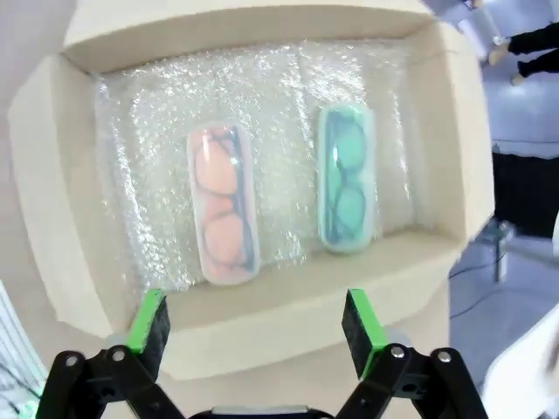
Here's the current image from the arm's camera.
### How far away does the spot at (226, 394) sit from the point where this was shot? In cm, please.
36.7 centimetres.

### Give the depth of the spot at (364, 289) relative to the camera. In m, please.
That's 0.275 metres.

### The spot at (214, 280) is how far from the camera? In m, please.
I'd say 0.306 metres.

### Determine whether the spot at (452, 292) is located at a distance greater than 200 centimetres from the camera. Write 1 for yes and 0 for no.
0

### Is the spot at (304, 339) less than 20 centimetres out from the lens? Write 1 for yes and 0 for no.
0

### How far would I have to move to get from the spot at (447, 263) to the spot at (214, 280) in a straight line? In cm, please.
About 24.2 centimetres.

